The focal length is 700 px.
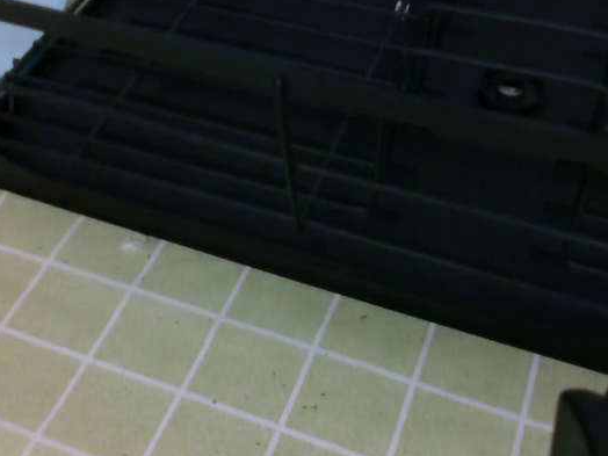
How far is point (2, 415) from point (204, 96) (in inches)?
7.66

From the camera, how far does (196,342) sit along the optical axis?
324 mm

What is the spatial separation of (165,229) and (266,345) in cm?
8.1

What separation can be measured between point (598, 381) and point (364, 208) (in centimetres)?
13.2

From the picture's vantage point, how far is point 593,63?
401 mm

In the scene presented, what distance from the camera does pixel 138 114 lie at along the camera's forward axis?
0.397 m

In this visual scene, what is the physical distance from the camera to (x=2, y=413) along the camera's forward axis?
0.311 m

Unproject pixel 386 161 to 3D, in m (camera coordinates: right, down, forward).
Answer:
(0.043, -0.034, 0.361)

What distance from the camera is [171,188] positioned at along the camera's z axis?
35.7 centimetres

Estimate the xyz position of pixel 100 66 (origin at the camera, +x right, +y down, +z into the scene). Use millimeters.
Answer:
(-118, -93, 419)

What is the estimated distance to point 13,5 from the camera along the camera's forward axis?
0.892 ft

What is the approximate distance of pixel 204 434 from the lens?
0.983ft

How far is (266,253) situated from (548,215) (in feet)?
0.452

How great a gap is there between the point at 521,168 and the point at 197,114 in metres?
0.176

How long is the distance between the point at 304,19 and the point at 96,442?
272mm

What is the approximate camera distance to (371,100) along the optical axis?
24.1 centimetres

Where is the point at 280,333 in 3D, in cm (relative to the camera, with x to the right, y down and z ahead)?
(-1.1, 4.9, 32.4)

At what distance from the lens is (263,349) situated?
32.0 cm
